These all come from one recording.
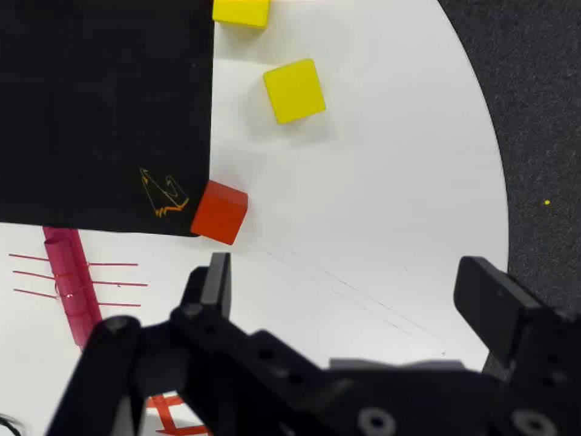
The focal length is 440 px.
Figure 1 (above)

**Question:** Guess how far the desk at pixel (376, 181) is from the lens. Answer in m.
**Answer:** 0.510

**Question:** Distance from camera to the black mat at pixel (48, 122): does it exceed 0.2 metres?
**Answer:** yes

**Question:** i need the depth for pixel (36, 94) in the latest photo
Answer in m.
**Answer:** 0.460

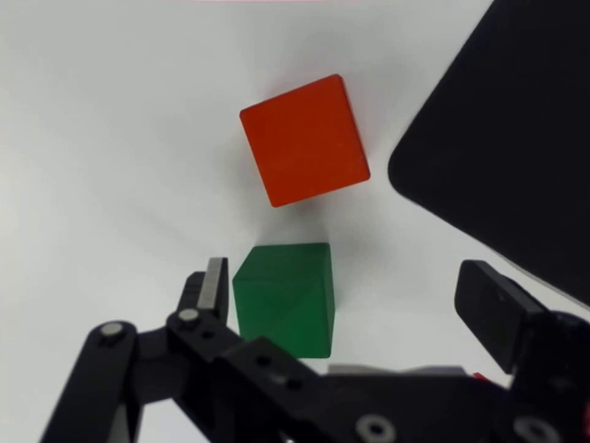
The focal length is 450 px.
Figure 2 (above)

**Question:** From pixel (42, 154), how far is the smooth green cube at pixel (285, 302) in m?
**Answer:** 0.198

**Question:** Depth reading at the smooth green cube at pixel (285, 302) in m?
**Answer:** 0.247

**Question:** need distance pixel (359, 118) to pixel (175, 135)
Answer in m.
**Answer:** 0.114

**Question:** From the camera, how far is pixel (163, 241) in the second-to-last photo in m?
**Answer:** 0.535

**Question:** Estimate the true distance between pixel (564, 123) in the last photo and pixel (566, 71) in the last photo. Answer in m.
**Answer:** 0.026

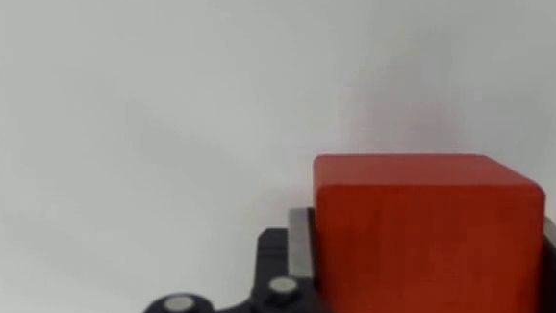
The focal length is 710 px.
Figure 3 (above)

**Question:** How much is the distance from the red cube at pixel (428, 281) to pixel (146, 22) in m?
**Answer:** 0.135

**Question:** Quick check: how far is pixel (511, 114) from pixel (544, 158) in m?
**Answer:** 0.018

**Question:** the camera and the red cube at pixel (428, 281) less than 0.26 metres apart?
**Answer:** yes

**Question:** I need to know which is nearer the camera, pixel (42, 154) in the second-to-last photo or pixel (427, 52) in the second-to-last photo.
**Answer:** pixel (427, 52) in the second-to-last photo

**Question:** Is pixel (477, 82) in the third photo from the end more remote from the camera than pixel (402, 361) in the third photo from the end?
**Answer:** no

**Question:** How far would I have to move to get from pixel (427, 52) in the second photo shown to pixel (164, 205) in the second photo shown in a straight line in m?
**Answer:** 0.183

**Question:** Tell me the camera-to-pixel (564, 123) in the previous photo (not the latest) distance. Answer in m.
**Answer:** 0.242

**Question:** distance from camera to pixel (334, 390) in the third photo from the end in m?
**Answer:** 0.082

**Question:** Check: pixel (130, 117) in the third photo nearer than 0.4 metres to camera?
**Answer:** yes

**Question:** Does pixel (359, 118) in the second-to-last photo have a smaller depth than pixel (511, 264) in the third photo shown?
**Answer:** no

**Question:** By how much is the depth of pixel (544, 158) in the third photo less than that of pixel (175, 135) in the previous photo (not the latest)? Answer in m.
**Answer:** 0.052

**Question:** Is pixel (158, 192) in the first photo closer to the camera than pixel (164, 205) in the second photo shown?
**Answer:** no

